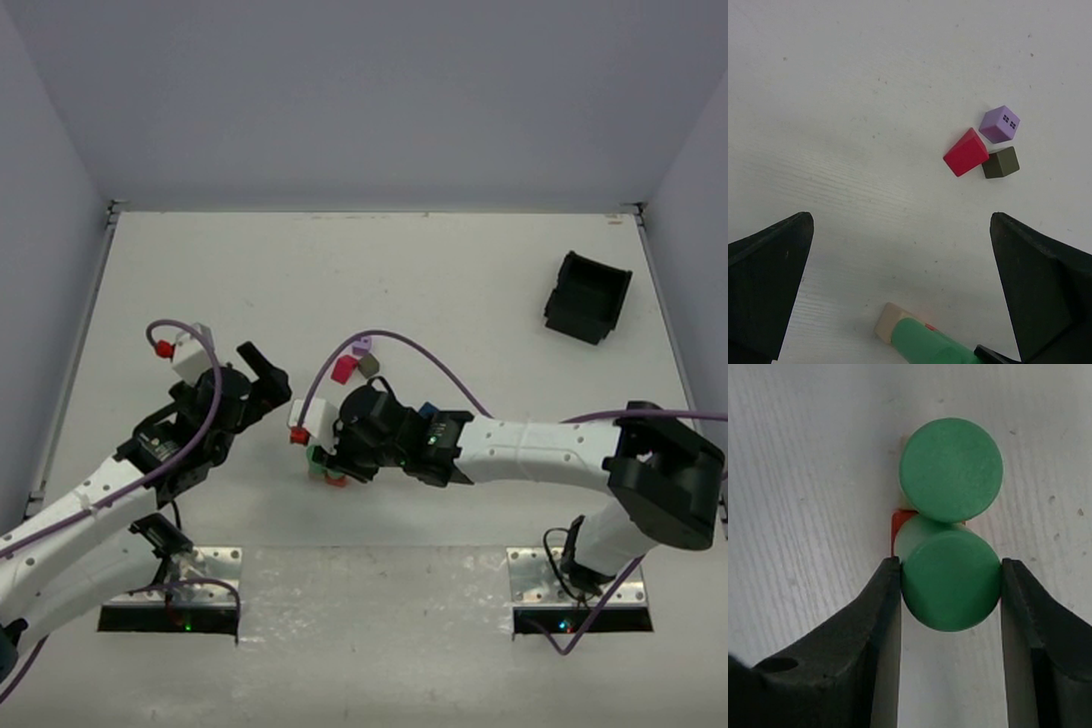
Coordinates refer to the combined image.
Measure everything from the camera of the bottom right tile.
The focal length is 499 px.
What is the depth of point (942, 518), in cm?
13.8
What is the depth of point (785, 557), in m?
0.22
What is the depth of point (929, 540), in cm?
13.8
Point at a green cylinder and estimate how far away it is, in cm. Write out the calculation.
Position in the image: (949, 582)
Edge pixels: (951, 528), (951, 631)
Apparent size = 631 - 528 = 103 px
Actual size: about 2.9 cm
Distance from the camera = focal length * actual size / apparent size = 499 * 2.9 / 103 = 14.0 cm
